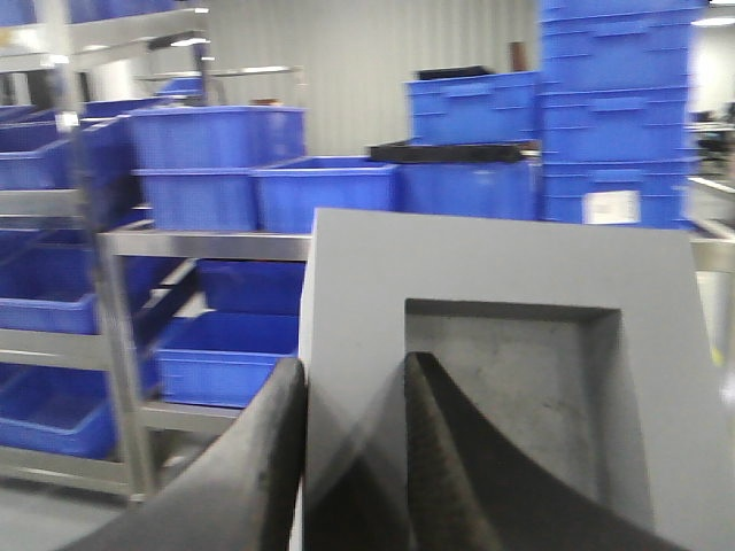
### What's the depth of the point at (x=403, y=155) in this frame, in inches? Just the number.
53.0

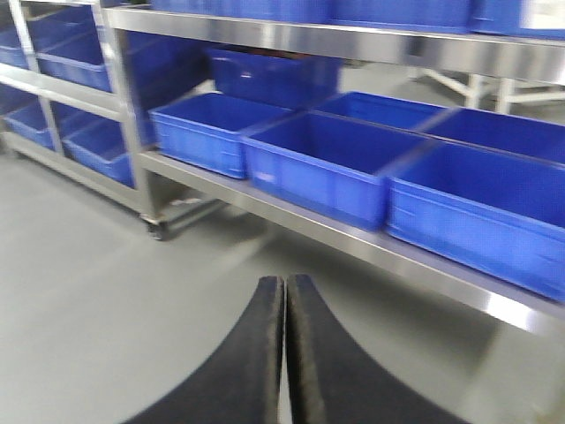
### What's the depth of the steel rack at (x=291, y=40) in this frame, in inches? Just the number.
39.1

